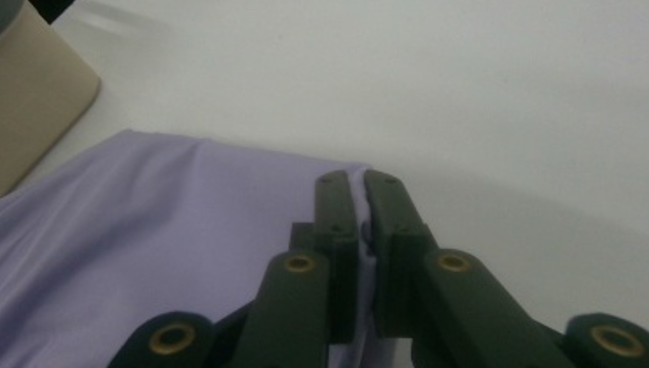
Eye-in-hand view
The surface at (x=462, y=13) is farther from the camera than the surface at (x=453, y=114) by 3.0 centimeters.
The camera depth at the surface at (x=369, y=191) is 9.6 centimeters.
The z-distance from the camera to the surface at (x=347, y=256) is 7.8 centimeters.
Of the two, the surface at (x=555, y=260) and the surface at (x=485, y=181), the one nearest the camera is the surface at (x=555, y=260).
The z-distance from the camera to the surface at (x=583, y=332) is 5.7 centimeters.
distance from the surface at (x=347, y=256) to the surface at (x=453, y=114) is roughly 14.0 centimeters
